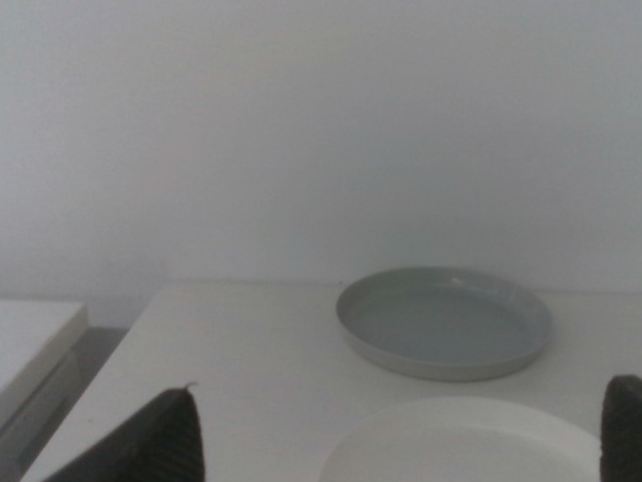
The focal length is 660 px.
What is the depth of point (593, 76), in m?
0.573
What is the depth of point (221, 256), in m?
0.647
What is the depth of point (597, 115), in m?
0.587
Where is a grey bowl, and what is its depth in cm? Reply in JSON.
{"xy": [440, 324], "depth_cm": 57.8}
